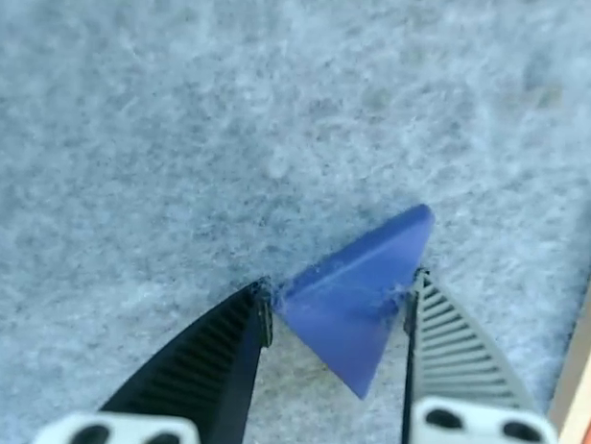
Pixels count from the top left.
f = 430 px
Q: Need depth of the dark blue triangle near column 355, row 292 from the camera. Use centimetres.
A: 11.0 cm
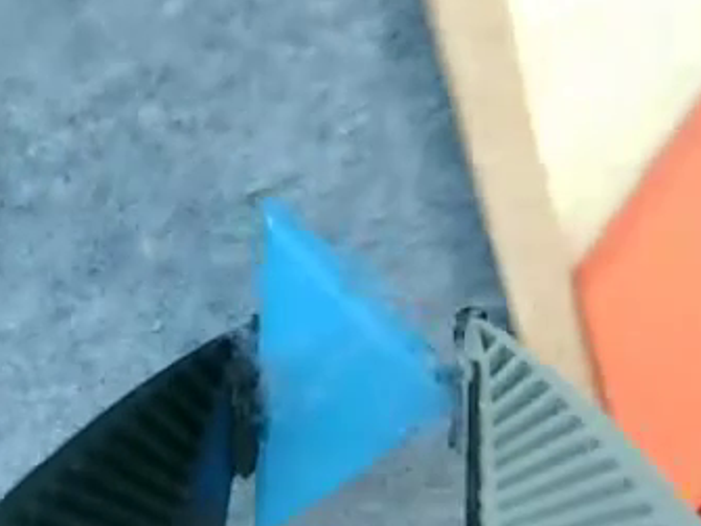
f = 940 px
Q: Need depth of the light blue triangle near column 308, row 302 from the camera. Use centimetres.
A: 12.4 cm
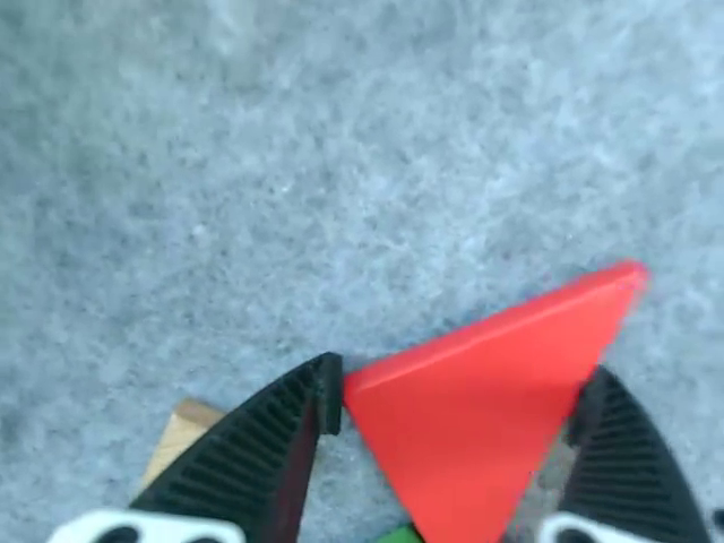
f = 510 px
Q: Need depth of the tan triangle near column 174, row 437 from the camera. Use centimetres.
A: 11.8 cm
